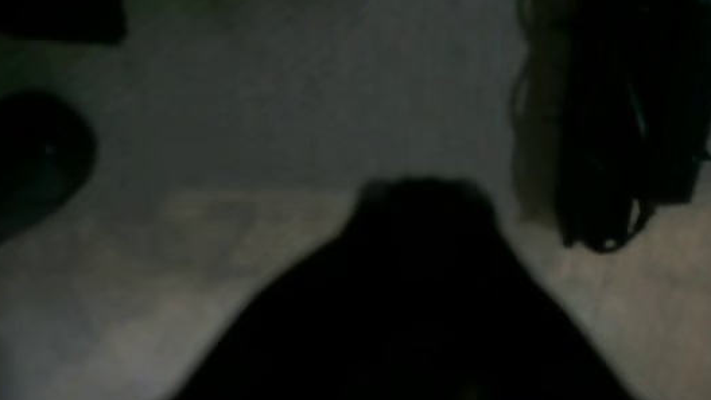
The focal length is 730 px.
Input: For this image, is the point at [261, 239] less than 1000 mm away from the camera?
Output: yep
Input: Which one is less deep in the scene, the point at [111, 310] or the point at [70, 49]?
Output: the point at [70, 49]
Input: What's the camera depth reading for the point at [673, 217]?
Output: 741 mm
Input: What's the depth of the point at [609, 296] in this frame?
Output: 805 mm
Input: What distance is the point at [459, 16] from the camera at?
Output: 632 mm
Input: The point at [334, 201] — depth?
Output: 757 mm
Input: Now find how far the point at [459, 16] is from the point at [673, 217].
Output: 316 mm
